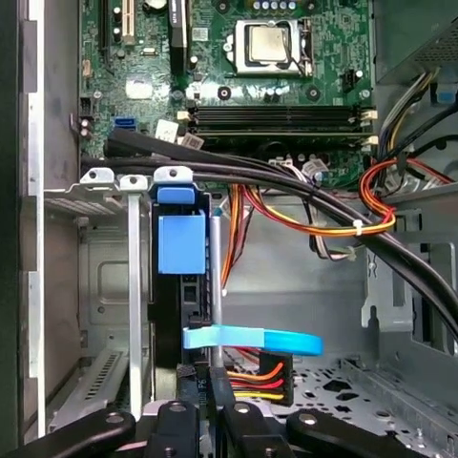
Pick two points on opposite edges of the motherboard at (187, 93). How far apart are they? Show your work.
Real size ≈ 24.2 cm
Edges: (80, 93), (371, 93)
Size in the image = 371 − 80 = 291 px
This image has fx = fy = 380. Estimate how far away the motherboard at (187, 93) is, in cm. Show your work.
Depth = focal length × real size ÷ size in the image = 380 × 24.2 ÷ 291 = 31.6 cm
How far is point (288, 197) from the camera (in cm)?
32.4
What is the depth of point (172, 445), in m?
0.090
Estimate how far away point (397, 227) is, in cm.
28.3
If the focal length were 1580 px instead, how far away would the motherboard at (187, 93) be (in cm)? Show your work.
Depth = focal length × real size ÷ size in the image = 1580 × 24.2 ÷ 291 = 131.4 cm
